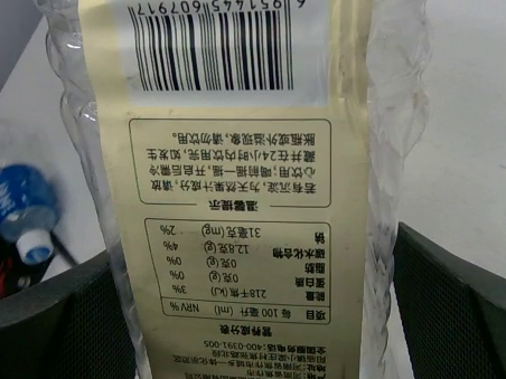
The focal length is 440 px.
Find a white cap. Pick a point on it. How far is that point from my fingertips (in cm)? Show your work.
Where the fingertips would meet: pixel (274, 220), depth ≈ 14.9 cm
White cap: pixel (35, 244), depth ≈ 45.8 cm
Forward = object depth - fingertip depth = 45.8 - 14.9 = 30.9 cm
Right of the fingertips ≈ -25.4 cm
Down from the fingertips ≈ 6.3 cm
Total distance = sqrt(forward^2 + right^2 + down^2) = sqrt(30.9^2 + (-25.4)^2 + 6.3^2) = 40.5 cm
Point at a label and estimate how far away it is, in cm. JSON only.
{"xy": [226, 53], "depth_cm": 7.3}
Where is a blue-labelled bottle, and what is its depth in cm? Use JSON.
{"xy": [21, 199], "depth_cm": 47.4}
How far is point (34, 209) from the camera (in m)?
0.47
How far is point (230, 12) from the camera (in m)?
0.07
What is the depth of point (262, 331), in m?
0.09
